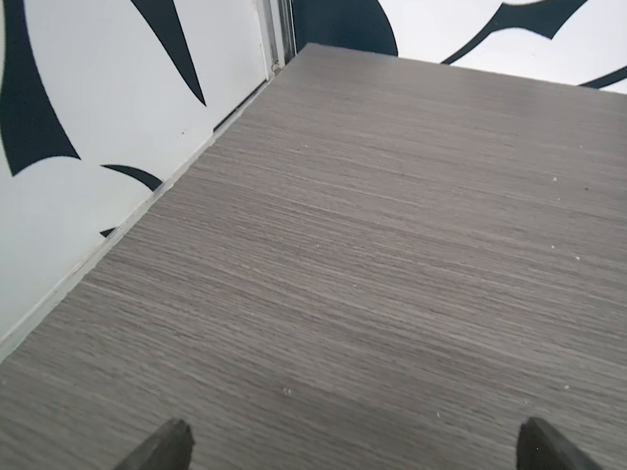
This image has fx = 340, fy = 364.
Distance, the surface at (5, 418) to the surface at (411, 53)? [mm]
469 mm.
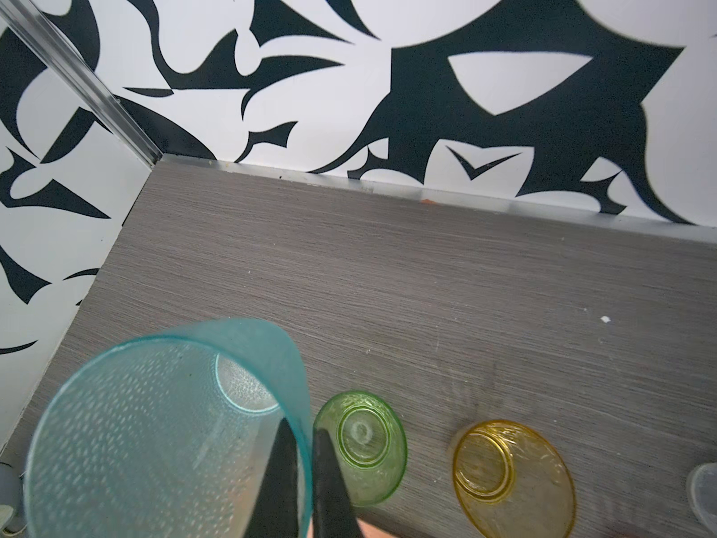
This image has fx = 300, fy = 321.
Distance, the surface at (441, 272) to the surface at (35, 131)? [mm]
613 mm.
